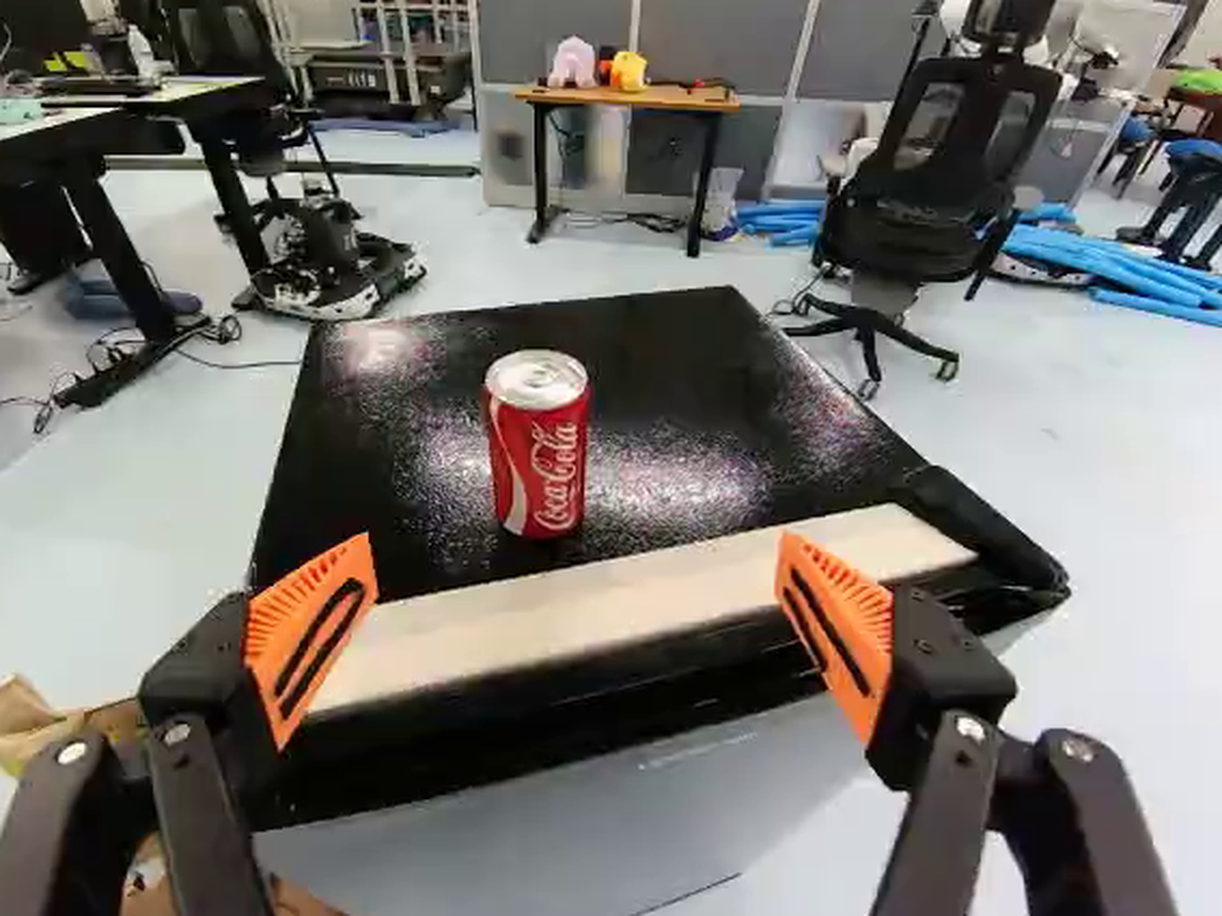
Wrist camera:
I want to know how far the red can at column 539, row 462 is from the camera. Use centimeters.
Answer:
28 cm
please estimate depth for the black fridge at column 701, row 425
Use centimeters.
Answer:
41 cm
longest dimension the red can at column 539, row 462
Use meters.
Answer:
0.11 m
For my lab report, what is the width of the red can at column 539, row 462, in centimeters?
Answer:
5 cm
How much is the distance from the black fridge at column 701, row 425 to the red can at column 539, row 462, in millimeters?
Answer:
181 mm
